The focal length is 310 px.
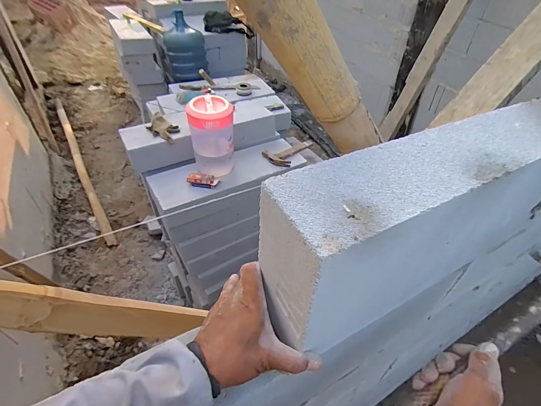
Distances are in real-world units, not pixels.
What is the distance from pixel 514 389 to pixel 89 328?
1876 millimetres

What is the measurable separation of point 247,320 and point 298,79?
0.817ft

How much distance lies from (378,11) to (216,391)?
2.753m

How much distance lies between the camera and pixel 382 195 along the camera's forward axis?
27.1cm

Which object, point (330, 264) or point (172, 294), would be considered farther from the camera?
point (172, 294)

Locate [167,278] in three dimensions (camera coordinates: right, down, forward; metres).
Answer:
(-0.593, 0.444, 1.908)

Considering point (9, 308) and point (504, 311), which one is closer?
point (9, 308)

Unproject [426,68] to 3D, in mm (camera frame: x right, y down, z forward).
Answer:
(918, -792, 1765)

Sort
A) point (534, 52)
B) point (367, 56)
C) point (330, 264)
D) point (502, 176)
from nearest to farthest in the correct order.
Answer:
1. point (330, 264)
2. point (502, 176)
3. point (534, 52)
4. point (367, 56)

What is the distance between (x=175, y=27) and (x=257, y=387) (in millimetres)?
2373

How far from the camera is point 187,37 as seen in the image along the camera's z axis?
2.199m

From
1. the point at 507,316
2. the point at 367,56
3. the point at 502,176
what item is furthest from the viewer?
the point at 367,56

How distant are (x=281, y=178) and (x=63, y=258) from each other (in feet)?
6.791

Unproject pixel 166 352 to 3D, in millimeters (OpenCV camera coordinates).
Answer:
(-93, 136, 297)

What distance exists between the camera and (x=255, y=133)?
54.53 inches

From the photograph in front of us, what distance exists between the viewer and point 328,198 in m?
0.265

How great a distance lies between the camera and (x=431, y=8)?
1.886 m

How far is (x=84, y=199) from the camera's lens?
2483 mm

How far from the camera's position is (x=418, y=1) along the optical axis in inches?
78.77

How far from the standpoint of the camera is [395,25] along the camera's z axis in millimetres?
2222

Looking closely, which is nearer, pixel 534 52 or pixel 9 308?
pixel 9 308

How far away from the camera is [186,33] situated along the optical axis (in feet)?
7.161

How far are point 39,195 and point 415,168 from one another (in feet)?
7.555
